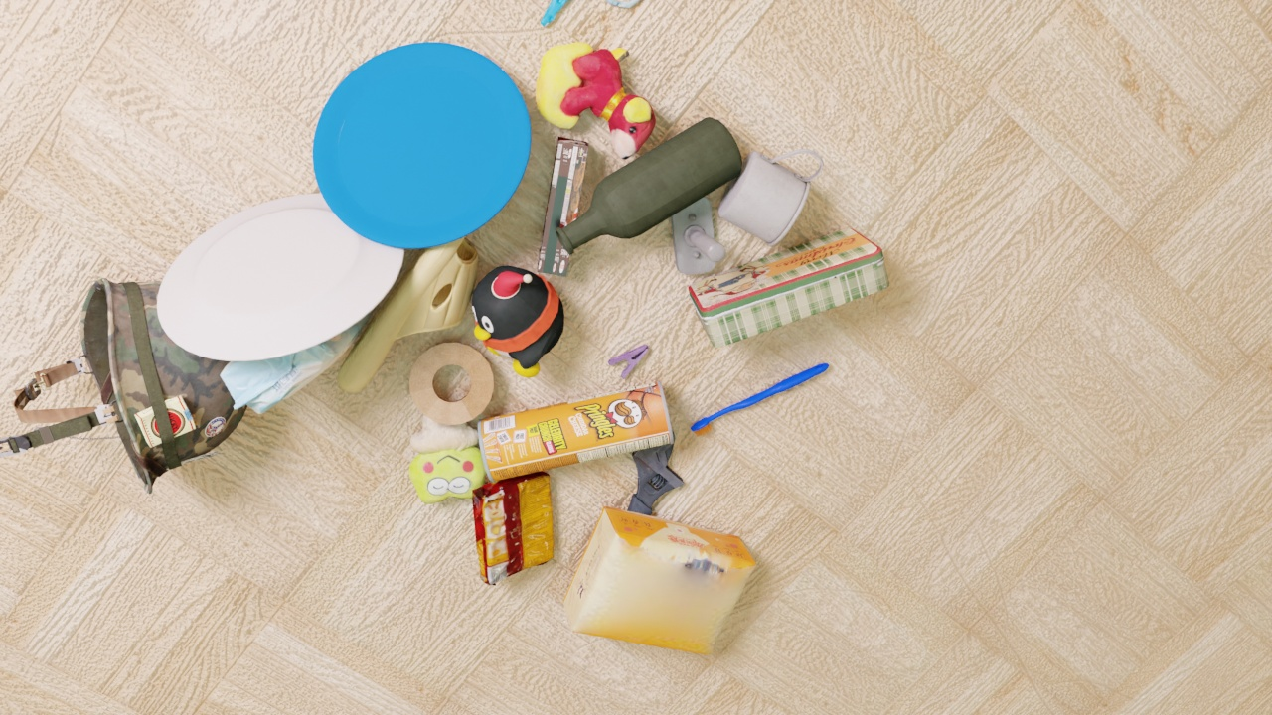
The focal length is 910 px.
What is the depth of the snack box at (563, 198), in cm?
98.8
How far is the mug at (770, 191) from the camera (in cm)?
98.1
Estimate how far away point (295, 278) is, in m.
0.890
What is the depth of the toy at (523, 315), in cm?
98.8
